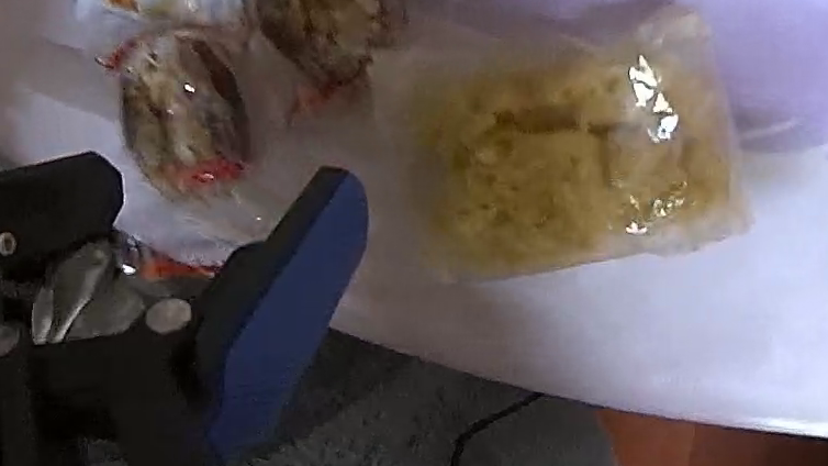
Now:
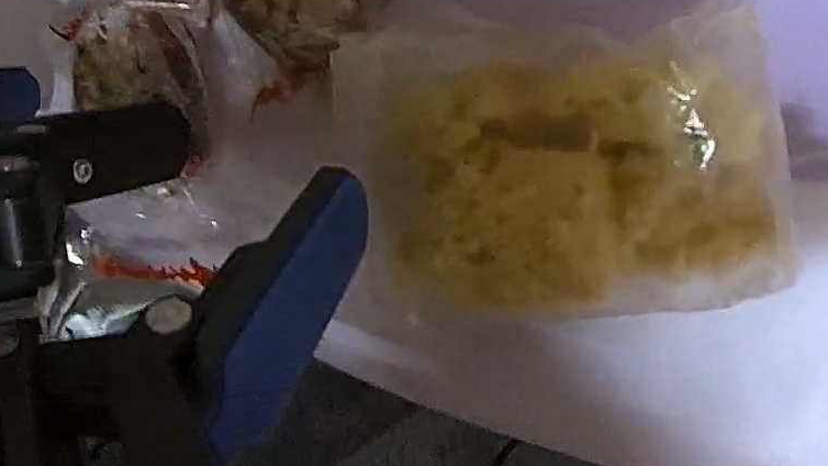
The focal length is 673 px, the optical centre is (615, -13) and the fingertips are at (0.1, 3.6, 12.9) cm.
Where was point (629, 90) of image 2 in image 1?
[610, 83]
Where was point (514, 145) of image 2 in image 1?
[522, 130]
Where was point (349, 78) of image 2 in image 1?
[383, 86]
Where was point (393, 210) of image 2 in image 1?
[423, 190]
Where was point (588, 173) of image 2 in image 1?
[583, 148]
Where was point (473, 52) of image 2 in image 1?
[484, 60]
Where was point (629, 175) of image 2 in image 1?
[614, 148]
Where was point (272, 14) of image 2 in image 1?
[312, 37]
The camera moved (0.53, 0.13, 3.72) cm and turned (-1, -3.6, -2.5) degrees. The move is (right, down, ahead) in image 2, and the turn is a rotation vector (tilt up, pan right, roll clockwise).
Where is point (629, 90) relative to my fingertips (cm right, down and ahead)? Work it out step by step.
Same point in image 1: (610, 83)
Lens distortion: small
With the camera's turn undone = (610, 83) rotated by (1, 3.6, 2.5) degrees = (648, 72)
Shift in x = 648 - 629 = 19 px
Pixels from centre = 648 - 615 = 33 px
Depth = (focal length * move right - pixels from centre * move ahead) / shift = (673 * 0.53 - 33 * 3.72) / 19 = (356.69 - 122.76) / 19 = 233.93 / 19 = 12.3 cm
Right of the camera = (x - centre x) * depth / focal length = (629 - 615) * 12.3 / 673 = 0.3 cm
Down from the camera = (y - centre y) * depth / focal length = (90 - (-13)) * 12.3 / 673 = 1.9 cm
Offset = (right, down, depth) - fingertips = (0.3, 1.9, 12.3) - (0.1, 3.6, 12.9) = (0.2, -1.7, -0.6) cm
Would closing now pinch that exact spot? no
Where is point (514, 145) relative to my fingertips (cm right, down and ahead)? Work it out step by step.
Same point in image 1: (522, 130)
Lens distortion: small
With the camera's turn undone = (522, 130) rotated by (1, 3.6, 2.5) degrees = (559, 114)
Shift in x = 559 - 514 = 45 px
Pixels from centre = 559 - 615 = -56 px
Depth = (focal length * move right - pixels from centre * move ahead) / shift = (673 * 0.53 - (-56) * 3.72) / 45 = (356.69 - (-208.32)) / 45 = 565.01 / 45 = 12.6 cm
Right of the camera = (x - centre x) * depth / focal length = (514 - 615) * 12.6 / 673 = -1.9 cm
Down from the camera = (y - centre y) * depth / focal length = (145 - (-13)) * 12.6 / 673 = 3.0 cm
Offset = (right, down, depth) - fingertips = (-1.9, 3.0, 12.6) - (0.1, 3.6, 12.9) = (-2.0, -0.6, -0.3) cm
Would closing now pinch that exact spot? maybe
